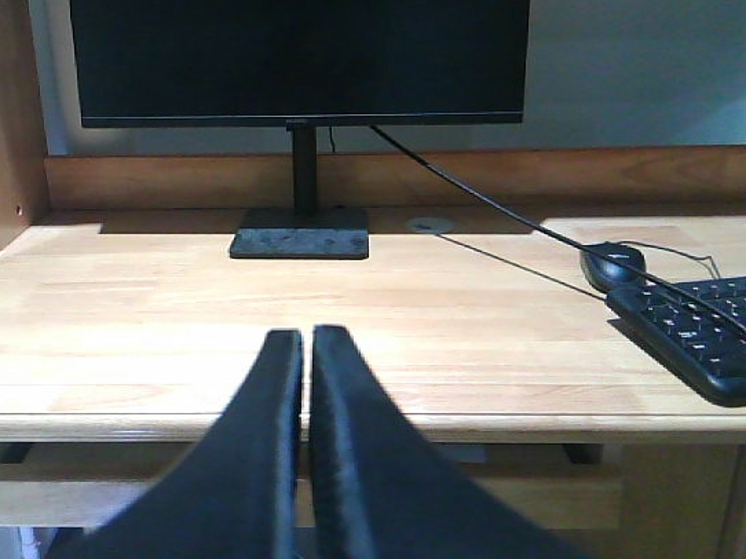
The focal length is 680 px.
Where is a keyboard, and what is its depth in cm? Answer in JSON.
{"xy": [695, 333], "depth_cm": 59.2}
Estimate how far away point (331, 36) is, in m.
0.821
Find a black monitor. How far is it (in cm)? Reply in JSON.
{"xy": [296, 10], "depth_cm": 81.3}
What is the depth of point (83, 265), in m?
0.812
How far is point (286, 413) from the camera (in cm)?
8.7
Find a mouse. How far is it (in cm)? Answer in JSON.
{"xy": [614, 265], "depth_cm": 73.2}
